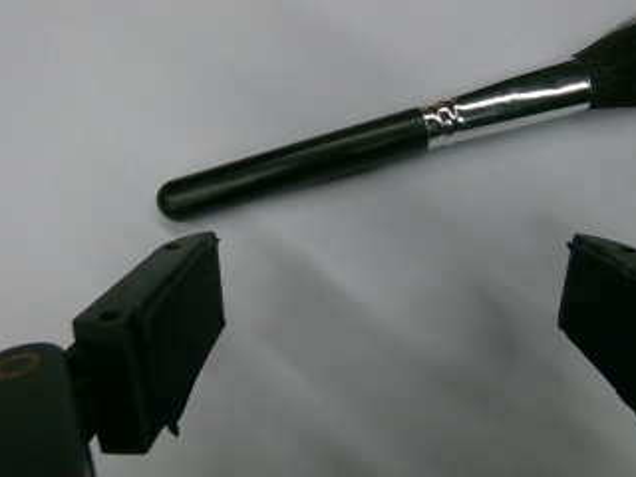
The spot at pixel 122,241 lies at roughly 12.8 cm from the camera.
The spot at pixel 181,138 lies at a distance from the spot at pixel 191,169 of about 1.1 cm.
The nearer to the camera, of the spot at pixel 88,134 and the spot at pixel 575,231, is the spot at pixel 575,231.
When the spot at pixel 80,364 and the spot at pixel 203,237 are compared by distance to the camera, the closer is the spot at pixel 80,364.
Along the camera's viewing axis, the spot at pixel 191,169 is 13.0 cm out.
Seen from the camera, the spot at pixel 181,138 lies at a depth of 13.2 cm.
